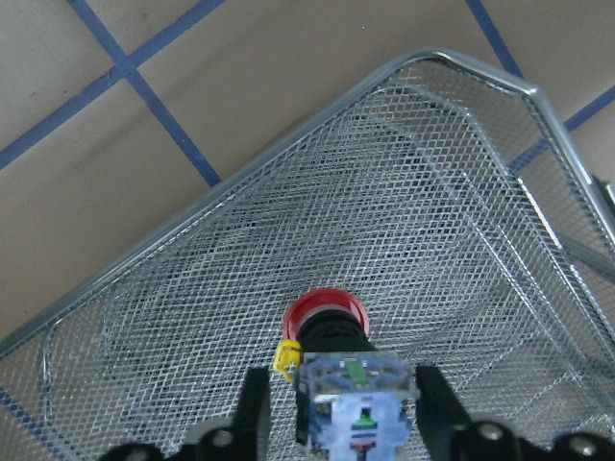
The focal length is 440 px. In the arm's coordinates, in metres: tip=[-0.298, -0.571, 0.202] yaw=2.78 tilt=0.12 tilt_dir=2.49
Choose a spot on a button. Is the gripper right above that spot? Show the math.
Button: pixel (327, 313)
Where the gripper would land: (343, 394)
Gap right in the picture ≈ 0.008 m (measured parallel to the ground, though from here the point appears left of the landing spot)
Gap up in the picture ≈ 0.000 m
Picture right, in the arm's axes = (cos(yaw), sin(yaw)) = (cos(2.78), sin(2.78)) = (-0.935, 0.354)
Picture up, in the arm's axes = (-sin(yaw), cos(yaw)) = (-0.354, -0.935)
Move = gap right × picture right + gap up × picture up = 0.008 × (-0.935, 0.354) + 0.000 × (-0.354, -0.935) = (-0.007, 0.003) m
Target = tip + move = (-0.298, -0.571) + (-0.007, 0.003) = (-0.305, -0.568) m
Distance to move = √((-0.007)² + 0.003²) = 0.008 m
Lined up (within 0.02 m)? 0.008 < 0.02, so yes
